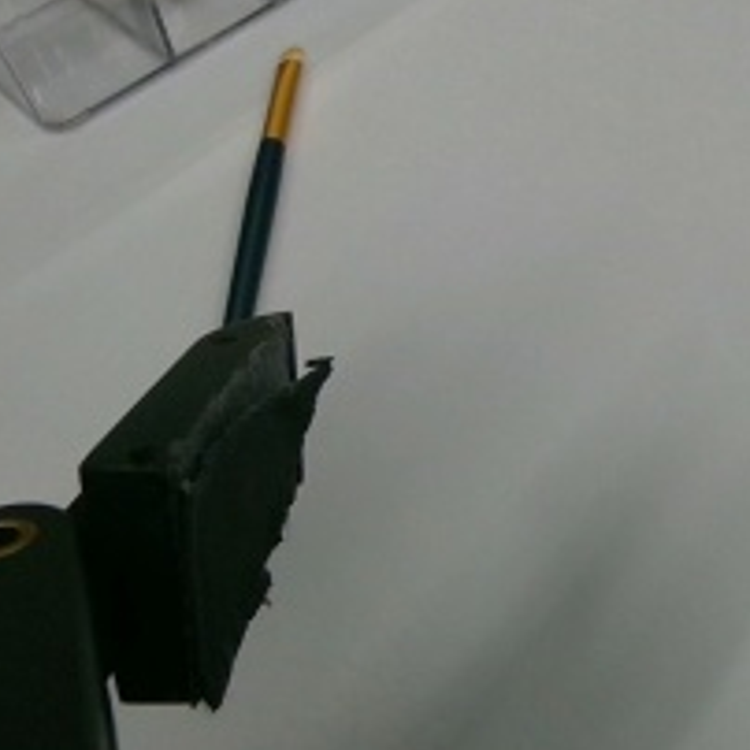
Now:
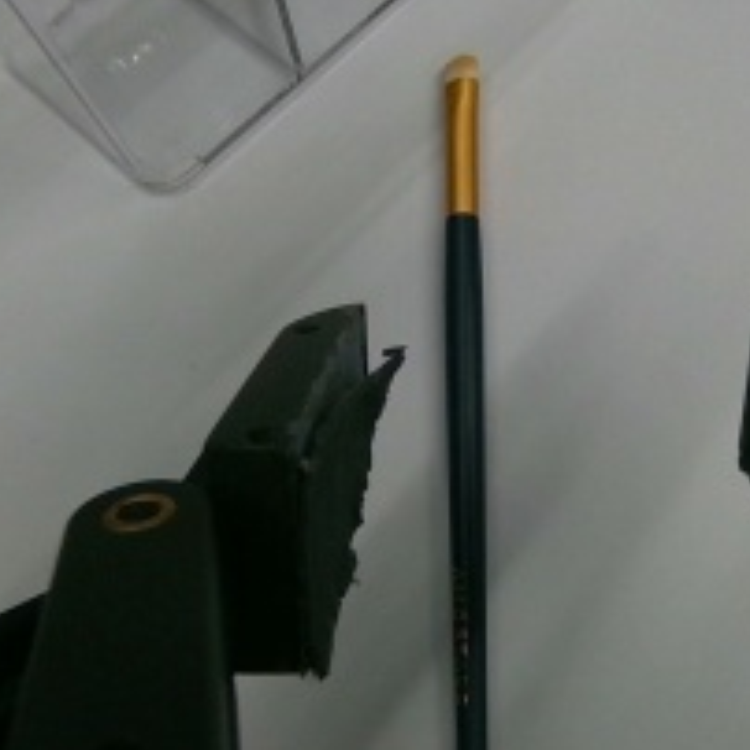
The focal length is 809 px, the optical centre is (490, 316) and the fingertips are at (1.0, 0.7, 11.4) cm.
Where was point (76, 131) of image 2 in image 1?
[1, 93]
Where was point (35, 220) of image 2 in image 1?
out of view
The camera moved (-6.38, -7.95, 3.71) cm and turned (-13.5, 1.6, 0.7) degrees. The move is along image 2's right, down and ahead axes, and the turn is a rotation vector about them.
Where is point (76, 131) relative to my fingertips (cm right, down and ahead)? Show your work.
Same point in image 1: (1, 93)
Lens distortion: small
Corrected for the turn = (1, 93) rotated by (13.5, -1.6, -0.7) degrees = (-87, -130)
Disparity in y = -130 − 131 = -261 px
Pixels from centre = -130 − 316 = -446 px
Depth = (focal length × move down − pixels from centre × move ahead) / disparity = (809 × (-7.95) − (-446) × 3.71) / (-261) = (-6431.55 − (-1654.66)) / (-261) = -4776.89 / (-261) = 18.3 cm
Right of the camera = (x − centre x) × depth / focal length = (76 − 490) × 18.3 / 809 = -9.4 cm
Down from the camera = (y − centre y) × depth / focal length = (131 − 316) × 18.3 / 809 = -4.2 cm
From the fingertips = (right, down, depth) − fingertips = (-9.4, -4.2, 18.3) − (1.0, 0.7, 11.4) = (-10.4, -4.9, 6.9) cm
Between the fingers? no
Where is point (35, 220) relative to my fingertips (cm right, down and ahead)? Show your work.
Same point in image 1: out of view, so can't triangulate
Depth by eye ≈ 17.6 cm
Right of the camera = (x − centre x) × depth / focal length = (35 − 490) × 17.6 / 809 = -9.9 cm
Down from the camera = (y − centre y) × depth / focal length = (220 − 316) × 17.6 / 809 = -2.1 cm
From the fingertips = (right, down, depth) − fingertips = (-9.9, -2.1, 17.6) − (1.0, 0.7, 11.4) = (-10.9, -2.8, 6.2) cm
Between the fingers? no
